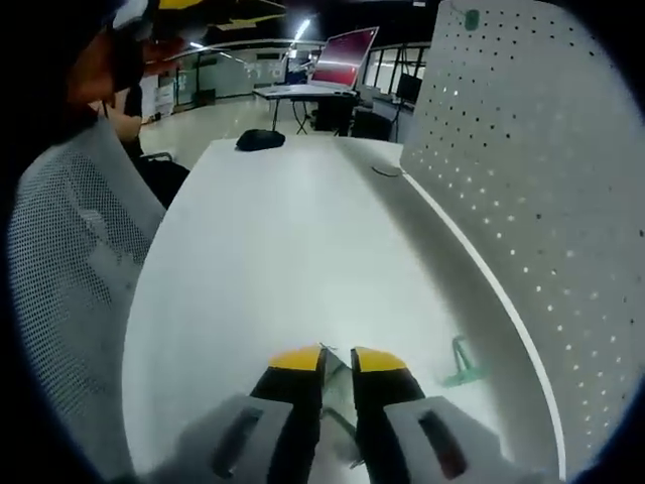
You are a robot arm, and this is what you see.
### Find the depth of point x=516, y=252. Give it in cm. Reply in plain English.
The depth at point x=516, y=252 is 16.7cm.

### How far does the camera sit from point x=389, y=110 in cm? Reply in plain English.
In camera coordinates, point x=389, y=110 has a depth of 215.2cm.

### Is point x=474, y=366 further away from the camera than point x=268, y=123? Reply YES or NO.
NO

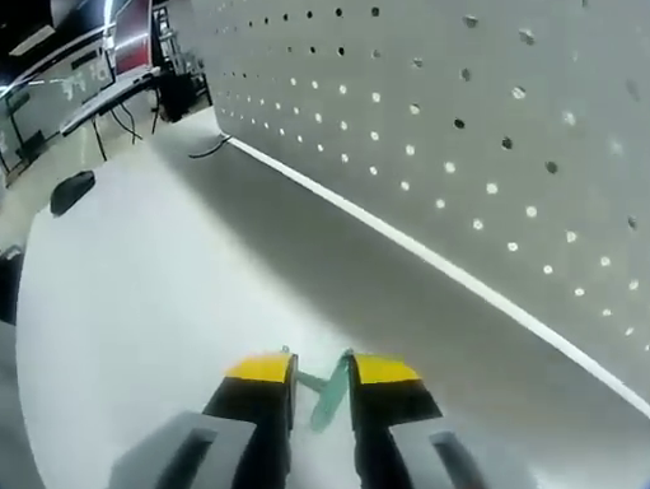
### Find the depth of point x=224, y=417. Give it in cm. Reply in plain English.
The depth at point x=224, y=417 is 6.4cm.

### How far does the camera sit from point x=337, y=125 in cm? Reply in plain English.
In camera coordinates, point x=337, y=125 has a depth of 17.3cm.

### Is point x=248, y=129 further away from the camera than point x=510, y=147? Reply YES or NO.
YES

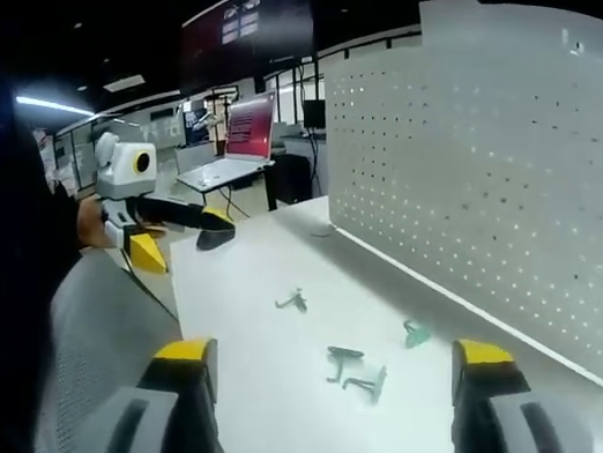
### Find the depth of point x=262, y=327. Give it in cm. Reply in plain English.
The depth at point x=262, y=327 is 32.6cm.

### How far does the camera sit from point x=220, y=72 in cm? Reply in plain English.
In camera coordinates, point x=220, y=72 has a depth of 69.0cm.

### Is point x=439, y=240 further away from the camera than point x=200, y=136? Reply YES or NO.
NO

